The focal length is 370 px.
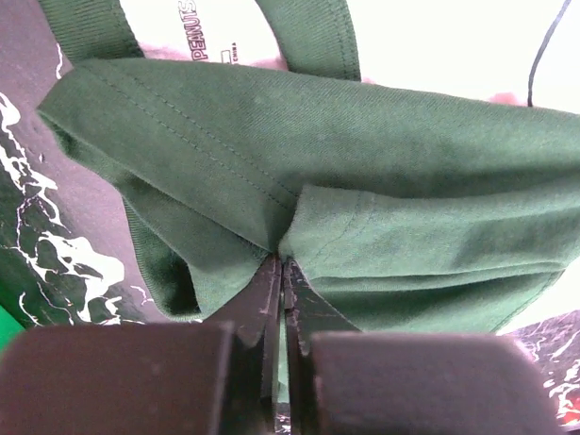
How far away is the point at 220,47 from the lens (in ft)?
0.405

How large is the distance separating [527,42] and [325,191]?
3.55 inches

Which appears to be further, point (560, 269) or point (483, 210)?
point (560, 269)

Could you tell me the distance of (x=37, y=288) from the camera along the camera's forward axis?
178 millimetres

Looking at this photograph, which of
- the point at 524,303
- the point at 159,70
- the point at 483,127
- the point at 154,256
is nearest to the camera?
the point at 159,70

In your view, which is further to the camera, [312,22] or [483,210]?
[483,210]

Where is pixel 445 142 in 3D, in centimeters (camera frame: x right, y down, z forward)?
(5.6, -2.7, 13.3)

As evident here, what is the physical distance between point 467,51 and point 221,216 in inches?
4.16

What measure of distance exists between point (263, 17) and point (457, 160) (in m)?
0.086

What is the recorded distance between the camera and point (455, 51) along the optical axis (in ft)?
0.429

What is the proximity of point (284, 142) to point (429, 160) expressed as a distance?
55 millimetres

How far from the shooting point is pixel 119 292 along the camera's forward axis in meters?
0.185

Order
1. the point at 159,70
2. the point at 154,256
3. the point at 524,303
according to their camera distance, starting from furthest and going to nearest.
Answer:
the point at 524,303 → the point at 154,256 → the point at 159,70

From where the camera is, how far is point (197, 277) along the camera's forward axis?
0.463 ft

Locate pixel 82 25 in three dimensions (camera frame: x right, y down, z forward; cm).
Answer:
(-6.5, -6.0, 11.4)

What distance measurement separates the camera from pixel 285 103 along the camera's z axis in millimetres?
119

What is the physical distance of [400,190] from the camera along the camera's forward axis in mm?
142

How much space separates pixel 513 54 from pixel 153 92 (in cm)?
12.7

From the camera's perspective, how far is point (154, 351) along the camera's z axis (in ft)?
0.104

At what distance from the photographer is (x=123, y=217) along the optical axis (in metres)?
0.160

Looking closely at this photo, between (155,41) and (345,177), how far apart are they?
0.080m

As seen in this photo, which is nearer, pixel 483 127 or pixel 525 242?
pixel 483 127

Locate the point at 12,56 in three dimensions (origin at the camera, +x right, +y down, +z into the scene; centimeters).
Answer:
(-9.3, -5.4, 12.1)
